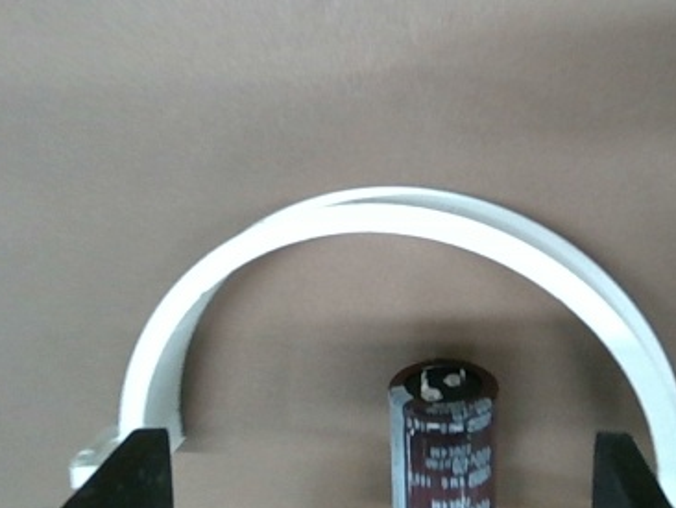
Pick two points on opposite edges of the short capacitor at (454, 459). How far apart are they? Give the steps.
Actual size ≈ 2.8 cm
Edge pixels: (392, 459), (495, 459)
Size in the image = 495 - 392 = 103 px
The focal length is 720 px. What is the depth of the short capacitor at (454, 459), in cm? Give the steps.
Distance from the camera = focal length × actual size / size in the image = 720 × 2.8 / 103 = 19.6 cm
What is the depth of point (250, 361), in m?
0.222
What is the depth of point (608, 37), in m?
0.178
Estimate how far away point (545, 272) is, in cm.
17.0
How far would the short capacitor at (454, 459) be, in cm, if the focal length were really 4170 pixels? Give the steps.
Distance from the camera = focal length × actual size / size in the image = 4170 × 2.8 / 103 = 113.4 cm
